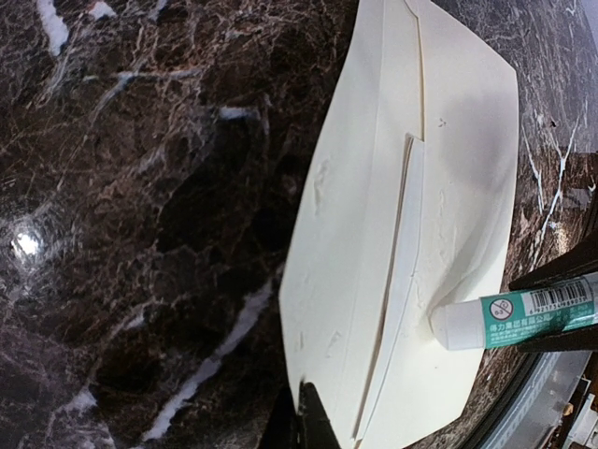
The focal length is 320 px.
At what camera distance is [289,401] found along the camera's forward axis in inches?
3.12

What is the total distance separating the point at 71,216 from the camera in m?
0.07

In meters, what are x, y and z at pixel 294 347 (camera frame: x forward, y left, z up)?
(0.098, -0.001, -0.039)

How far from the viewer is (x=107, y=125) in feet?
0.22

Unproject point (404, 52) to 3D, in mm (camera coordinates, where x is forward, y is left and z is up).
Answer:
(106, -44, 66)

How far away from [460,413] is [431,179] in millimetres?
158

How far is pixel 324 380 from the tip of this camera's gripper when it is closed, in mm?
16

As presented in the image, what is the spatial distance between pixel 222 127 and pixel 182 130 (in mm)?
11

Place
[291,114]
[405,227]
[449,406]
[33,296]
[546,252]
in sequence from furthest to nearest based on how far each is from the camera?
[546,252], [449,406], [405,227], [291,114], [33,296]

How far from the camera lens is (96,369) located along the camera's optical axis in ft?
0.24

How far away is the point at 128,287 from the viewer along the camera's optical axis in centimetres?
7.5

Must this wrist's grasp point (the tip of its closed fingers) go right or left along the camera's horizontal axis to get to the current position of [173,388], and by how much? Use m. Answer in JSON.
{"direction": "left", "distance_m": 0.037}

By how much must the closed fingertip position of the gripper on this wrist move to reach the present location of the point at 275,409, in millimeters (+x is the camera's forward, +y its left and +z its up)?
(-17, 7, 6)

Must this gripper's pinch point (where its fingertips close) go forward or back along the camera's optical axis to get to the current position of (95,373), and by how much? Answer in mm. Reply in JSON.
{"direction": "back", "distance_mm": 20}

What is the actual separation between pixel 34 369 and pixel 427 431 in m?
0.19

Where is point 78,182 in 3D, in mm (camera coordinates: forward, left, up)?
(67, 52, 11)

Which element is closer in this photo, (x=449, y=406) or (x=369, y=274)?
(x=369, y=274)

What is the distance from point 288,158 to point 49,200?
0.07 meters

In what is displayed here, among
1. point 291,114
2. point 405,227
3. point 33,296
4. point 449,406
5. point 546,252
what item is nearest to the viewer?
point 33,296

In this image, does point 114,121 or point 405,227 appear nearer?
point 114,121

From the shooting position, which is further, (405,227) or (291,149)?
(405,227)

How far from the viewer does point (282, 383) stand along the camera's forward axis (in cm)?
10.0

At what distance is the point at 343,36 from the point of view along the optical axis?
0.09 metres

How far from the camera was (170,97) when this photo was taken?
74 mm

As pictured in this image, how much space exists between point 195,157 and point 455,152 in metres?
0.11

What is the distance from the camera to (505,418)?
0.692 ft

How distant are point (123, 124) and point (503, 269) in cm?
19.4
